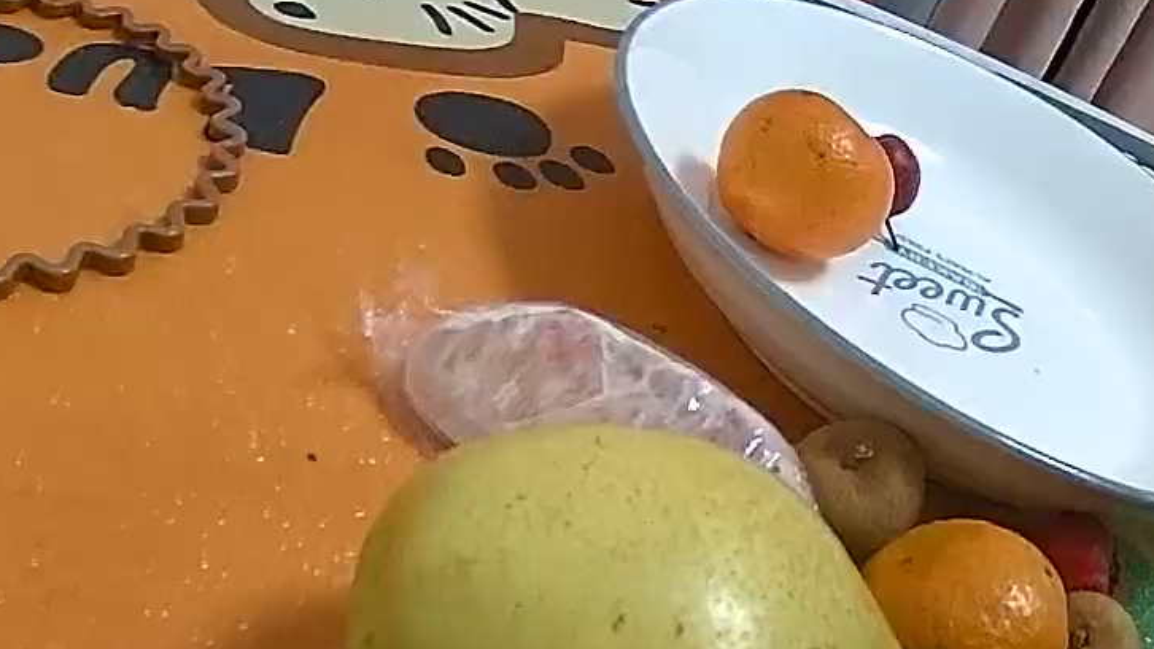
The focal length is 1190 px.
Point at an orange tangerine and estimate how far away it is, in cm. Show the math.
Location: (805, 177)
Edges: (736, 116), (867, 239)
Size in pixels = √((867 - 736)² + (239 - 116)²) = 180 px
Real size ≈ 4.3 cm
Depth = focal length × real size / size in pixels = 1190 × 4.3 / 180 = 28.4 cm
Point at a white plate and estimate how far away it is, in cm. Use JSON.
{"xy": [1051, 328], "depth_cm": 32.0}
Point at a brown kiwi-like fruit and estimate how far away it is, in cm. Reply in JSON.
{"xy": [867, 471], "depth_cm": 21.1}
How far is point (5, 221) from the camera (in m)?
0.208
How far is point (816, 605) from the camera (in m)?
0.126
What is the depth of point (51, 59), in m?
0.254
